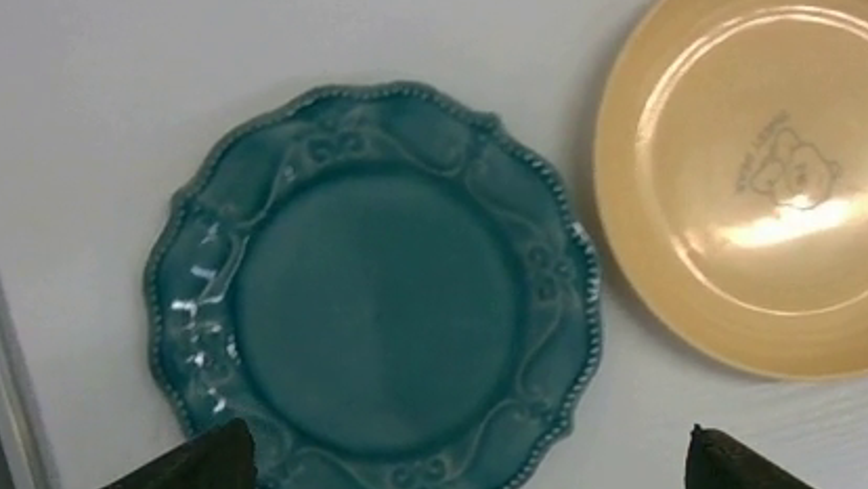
Which side of centre, right or left, is the only one the round yellow-orange plastic plate at [812, 129] is absent from?
left
If you kept only the pixel columns with index above width / 2, would the round yellow-orange plastic plate at [812, 129] still be visible?
yes
